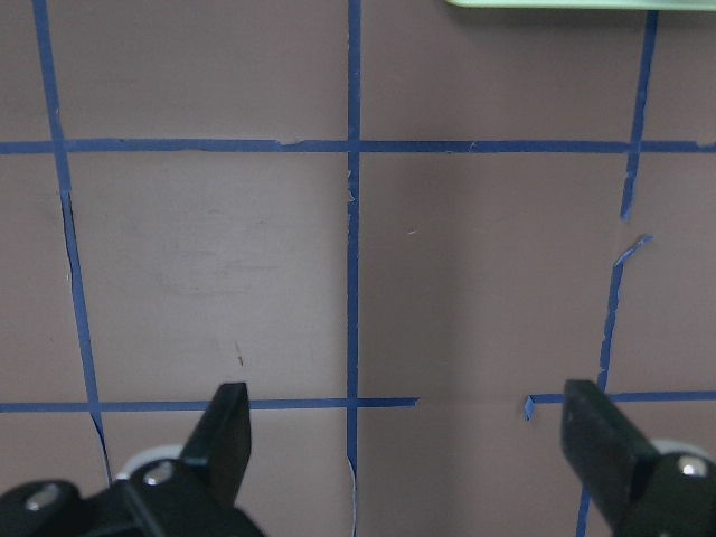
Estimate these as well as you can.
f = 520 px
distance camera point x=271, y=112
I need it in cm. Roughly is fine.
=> 42cm
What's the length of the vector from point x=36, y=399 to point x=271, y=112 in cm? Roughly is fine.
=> 34cm
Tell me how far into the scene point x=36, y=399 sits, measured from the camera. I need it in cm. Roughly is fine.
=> 48cm
